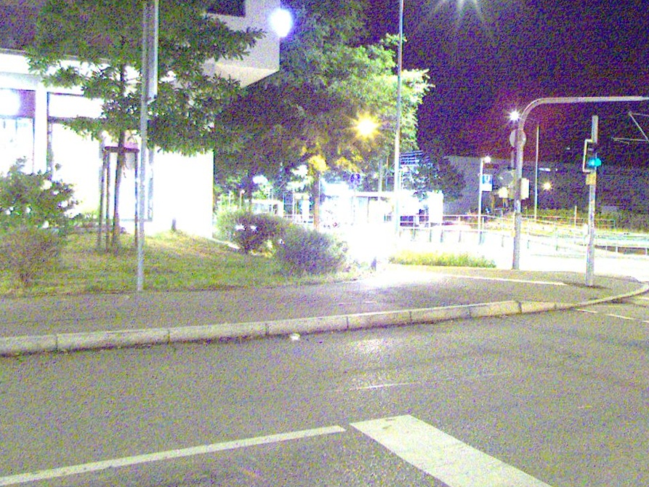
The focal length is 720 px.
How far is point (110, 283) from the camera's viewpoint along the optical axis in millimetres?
9773

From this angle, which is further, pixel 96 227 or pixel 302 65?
pixel 302 65

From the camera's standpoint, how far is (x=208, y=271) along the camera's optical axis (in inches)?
450

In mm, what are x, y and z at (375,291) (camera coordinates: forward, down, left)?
(10224, 655, -736)

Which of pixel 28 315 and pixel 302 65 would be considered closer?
pixel 28 315

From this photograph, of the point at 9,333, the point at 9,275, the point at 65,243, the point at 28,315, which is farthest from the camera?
the point at 65,243

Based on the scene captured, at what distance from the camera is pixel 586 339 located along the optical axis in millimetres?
8044

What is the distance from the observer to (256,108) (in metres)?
33.6

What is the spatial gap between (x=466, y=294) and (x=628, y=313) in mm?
2336

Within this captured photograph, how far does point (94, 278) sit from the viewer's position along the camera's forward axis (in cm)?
995

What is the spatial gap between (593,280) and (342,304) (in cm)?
736

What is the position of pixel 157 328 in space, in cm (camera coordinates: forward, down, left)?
(755, 85, 172)

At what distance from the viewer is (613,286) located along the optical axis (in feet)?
44.5

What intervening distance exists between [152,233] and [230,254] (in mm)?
3130

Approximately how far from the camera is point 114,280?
9.88 m

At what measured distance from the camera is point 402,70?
32.0 metres

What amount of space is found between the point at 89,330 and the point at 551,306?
6807 millimetres

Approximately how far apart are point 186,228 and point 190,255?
388 centimetres

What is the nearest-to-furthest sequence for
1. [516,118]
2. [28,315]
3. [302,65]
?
[28,315], [516,118], [302,65]

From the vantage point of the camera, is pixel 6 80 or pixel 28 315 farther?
pixel 6 80

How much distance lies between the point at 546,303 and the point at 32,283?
7.31 m

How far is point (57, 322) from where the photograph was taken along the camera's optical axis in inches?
290

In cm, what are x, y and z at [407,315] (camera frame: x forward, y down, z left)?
(929, 90, -109)
